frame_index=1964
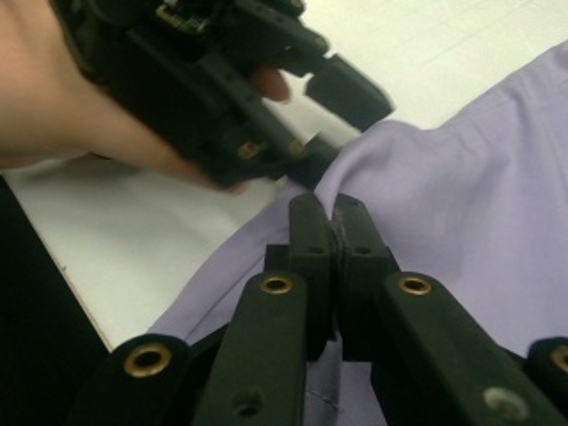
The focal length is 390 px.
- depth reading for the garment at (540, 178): 0.186 m
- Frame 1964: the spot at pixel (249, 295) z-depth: 0.068 m
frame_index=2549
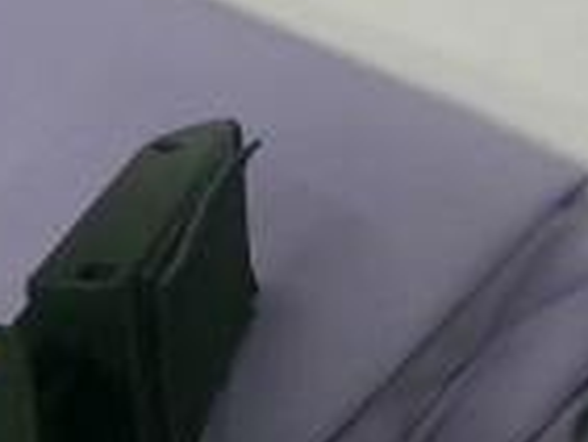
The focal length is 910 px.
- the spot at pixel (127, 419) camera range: 0.073 m
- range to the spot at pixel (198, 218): 0.084 m
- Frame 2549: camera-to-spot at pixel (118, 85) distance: 0.164 m
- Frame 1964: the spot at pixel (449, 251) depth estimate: 0.163 m
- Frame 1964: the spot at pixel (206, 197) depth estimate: 0.202 m
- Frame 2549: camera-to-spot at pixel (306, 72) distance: 0.152 m
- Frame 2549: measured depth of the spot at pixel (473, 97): 0.155 m
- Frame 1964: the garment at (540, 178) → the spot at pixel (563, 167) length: 0.018 m
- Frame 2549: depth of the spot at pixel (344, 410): 0.102 m
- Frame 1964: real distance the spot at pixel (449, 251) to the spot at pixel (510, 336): 0.040 m
